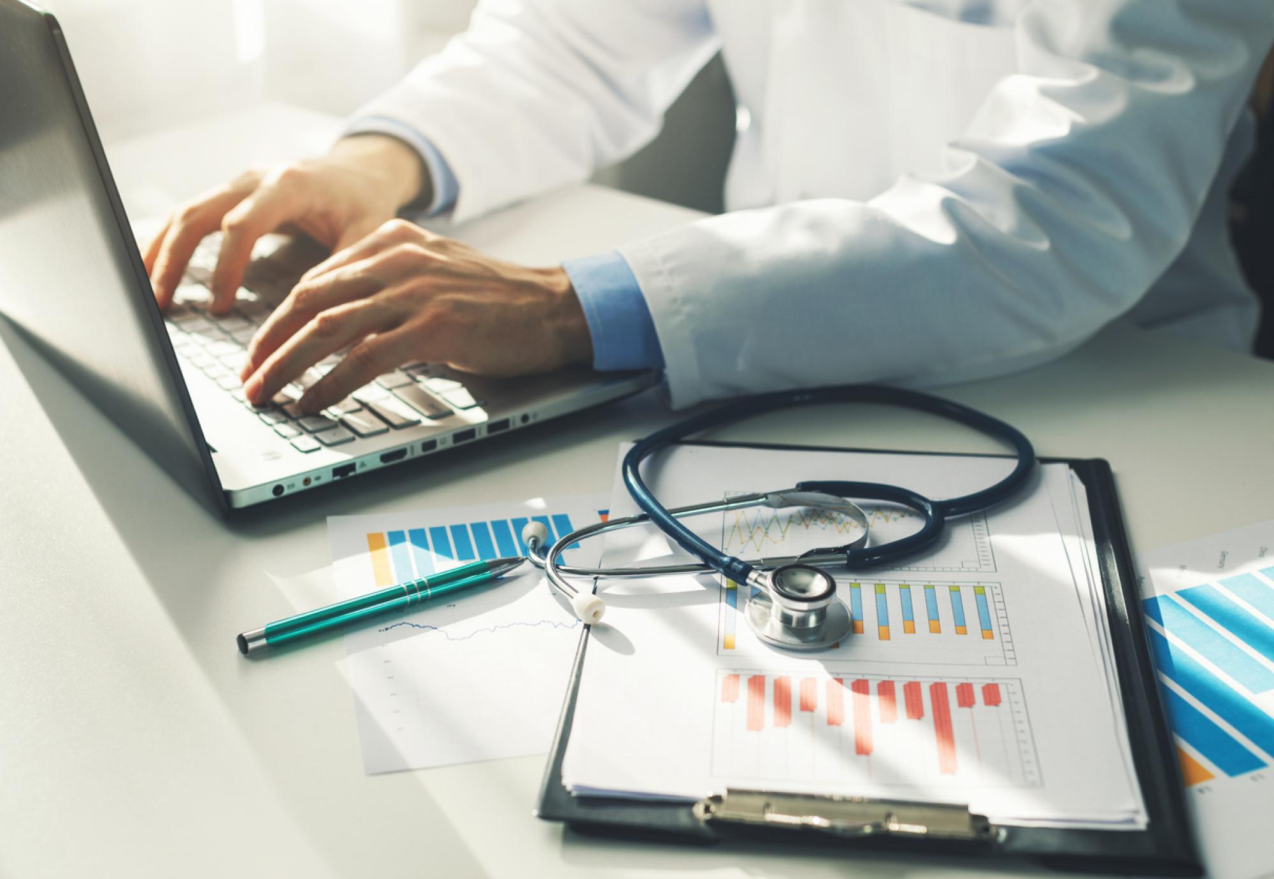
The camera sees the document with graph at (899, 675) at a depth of 62.8 cm.
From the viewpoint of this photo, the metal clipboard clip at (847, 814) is 56.2 cm away.
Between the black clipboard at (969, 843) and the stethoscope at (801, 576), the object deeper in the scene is the stethoscope.
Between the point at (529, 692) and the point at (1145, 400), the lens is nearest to the point at (529, 692).
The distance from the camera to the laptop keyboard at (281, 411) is 80.6 cm.
